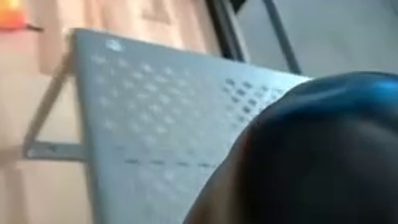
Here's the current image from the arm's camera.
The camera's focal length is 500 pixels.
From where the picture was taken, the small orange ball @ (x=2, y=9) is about 474 millimetres away.
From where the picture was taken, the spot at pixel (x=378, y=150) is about 66 millimetres away.
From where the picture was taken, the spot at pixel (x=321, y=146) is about 69 millimetres away.
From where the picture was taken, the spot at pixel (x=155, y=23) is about 594 millimetres away.
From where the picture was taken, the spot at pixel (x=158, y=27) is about 594 millimetres away.
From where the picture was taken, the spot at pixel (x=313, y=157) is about 69 millimetres away.
